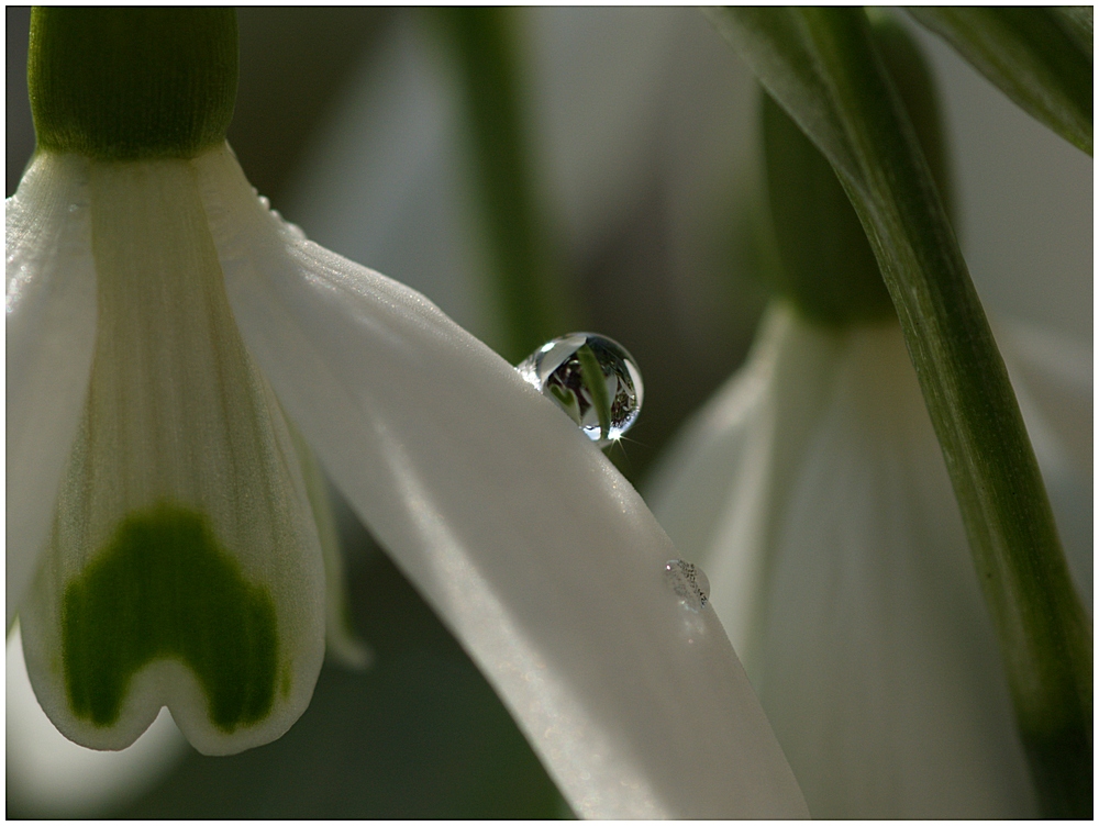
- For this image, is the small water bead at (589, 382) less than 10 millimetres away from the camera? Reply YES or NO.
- NO
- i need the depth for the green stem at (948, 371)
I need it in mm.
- The depth at the green stem at (948, 371) is 30 millimetres.
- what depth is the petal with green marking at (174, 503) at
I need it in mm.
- The depth at the petal with green marking at (174, 503) is 30 millimetres.
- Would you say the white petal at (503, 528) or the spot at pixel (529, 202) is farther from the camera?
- Comparing how far the white petal at (503, 528) and the spot at pixel (529, 202) are from the camera, the farther is the spot at pixel (529, 202).
